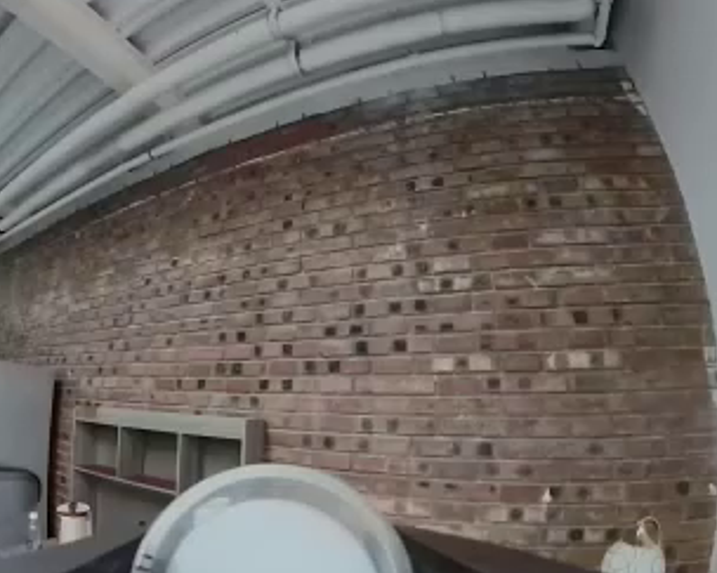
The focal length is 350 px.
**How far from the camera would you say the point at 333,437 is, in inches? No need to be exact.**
Close to 40 in.

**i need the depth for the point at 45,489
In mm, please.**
The camera is 1139 mm from the point at 45,489.

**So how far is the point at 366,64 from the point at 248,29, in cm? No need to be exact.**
Somewhere around 42 cm.

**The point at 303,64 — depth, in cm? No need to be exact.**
Approximately 117 cm.

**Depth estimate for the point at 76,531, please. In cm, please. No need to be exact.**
Its depth is about 77 cm.

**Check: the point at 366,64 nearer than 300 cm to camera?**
Yes

